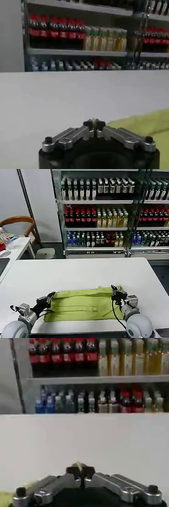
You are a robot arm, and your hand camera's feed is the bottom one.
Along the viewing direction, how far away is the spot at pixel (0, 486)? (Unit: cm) About 32.8cm
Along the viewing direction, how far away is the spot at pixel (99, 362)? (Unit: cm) About 123.0cm
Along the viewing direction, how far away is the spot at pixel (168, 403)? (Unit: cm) About 127.4cm
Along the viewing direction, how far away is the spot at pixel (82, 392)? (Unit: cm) About 146.1cm
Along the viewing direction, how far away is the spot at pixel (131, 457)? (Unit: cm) About 38.6cm
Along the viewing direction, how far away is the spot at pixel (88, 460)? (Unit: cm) About 38.4cm
